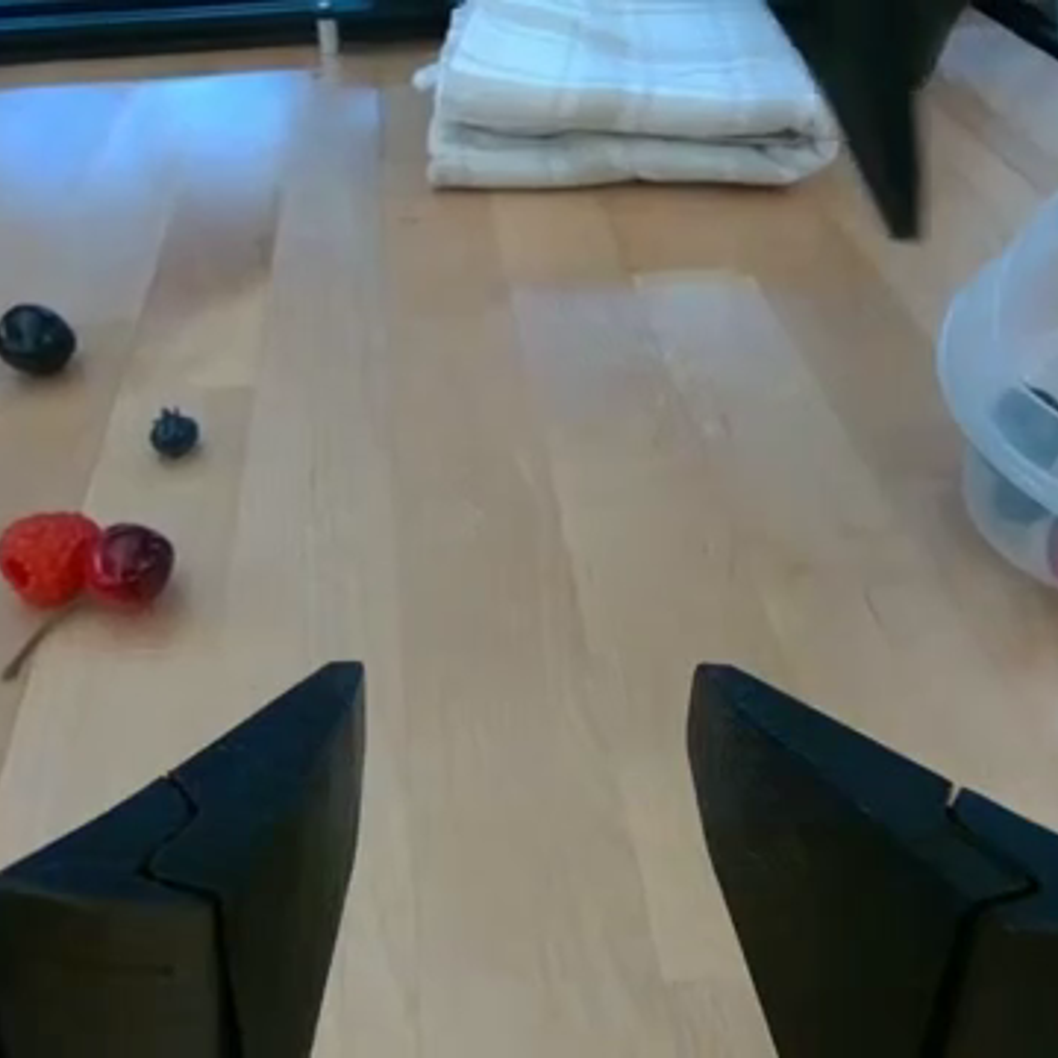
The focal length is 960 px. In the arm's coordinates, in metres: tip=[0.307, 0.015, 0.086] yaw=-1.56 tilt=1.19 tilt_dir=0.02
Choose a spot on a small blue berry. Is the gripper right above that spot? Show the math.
Small blue berry: at (174, 433)
Spot straight below the gripper: (527, 1033)
Gap right in the picture ≈ -0.097 m
Gap up in the picture ≈ 0.171 m
Picture right, in the arm's axes = (cos(yaw), sin(yaw)) = (cos(-1.56), sin(-1.56)) = (0.011, -1.000)
Picture up, in the arm's axes = (-sin(yaw), cos(yaw)) = (1.000, 0.011)
Move = gap right · picture right + gap up · picture up = -0.097 · (0.011, -1.000) + 0.171 · (1.000, 0.011) = (0.170, 0.099) m
Goal = tip + move = (0.307, 0.015) + (0.170, 0.099) = (0.477, 0.114) m
Length of the move = √(0.170² + 0.099²) = 0.197 m
Lined up (within 0.02 m)? 0.197 ≥ 0.02, so no
